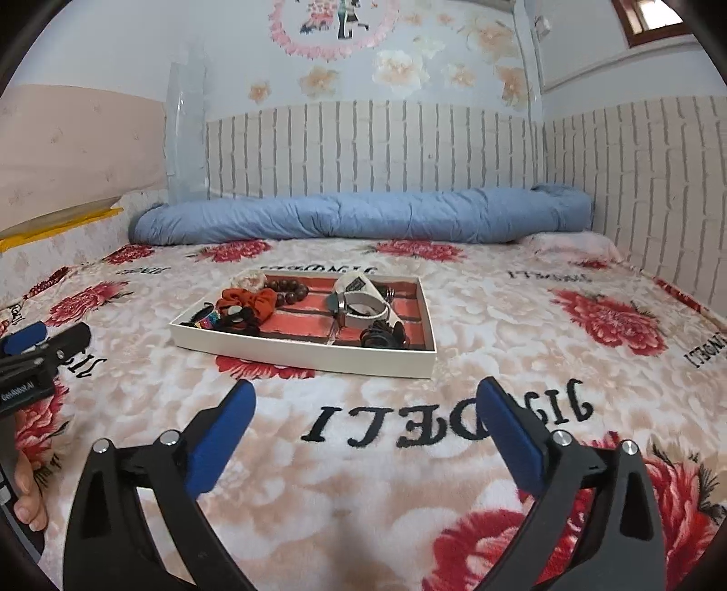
The distance of the surface at 324,168 from the surface at 466,341 is about 46.8 inches.
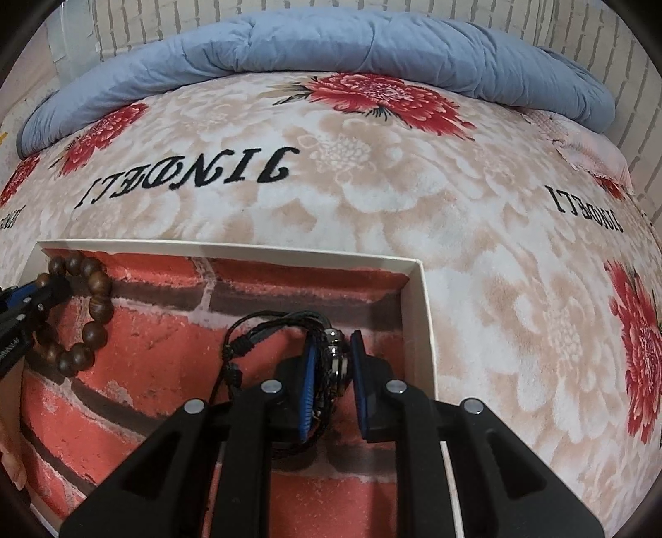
The distance of the surface at 379,93 from the surface at 426,247 is about 12.2 inches.
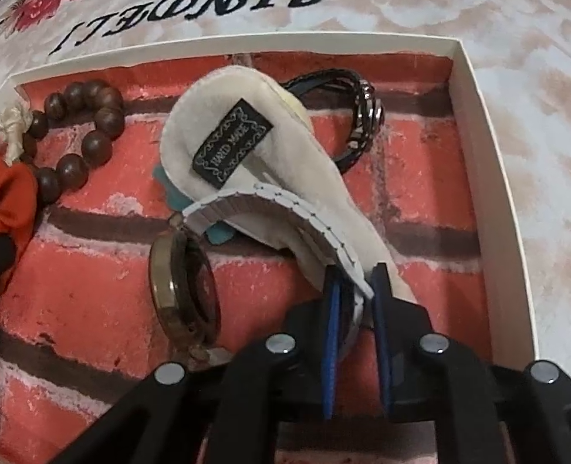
The distance of the surface at 252,165 from the surface at 90,241 is about 3.9 inches.
